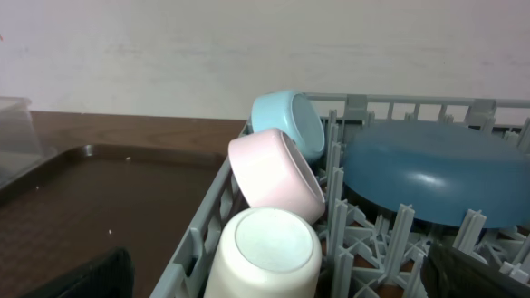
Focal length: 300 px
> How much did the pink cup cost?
The photo can't show its price.
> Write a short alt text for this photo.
Pastel cups and a blue dish in a grey rack
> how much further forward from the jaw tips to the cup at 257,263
Approx. 4.1 centimetres
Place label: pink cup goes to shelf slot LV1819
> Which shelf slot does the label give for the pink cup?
The label gives shelf slot LV1819 for the pink cup.
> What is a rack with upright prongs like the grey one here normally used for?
It is normally used to hold washed dishes while they drain and dry.
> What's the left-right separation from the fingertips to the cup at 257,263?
Left: 0.8 centimetres
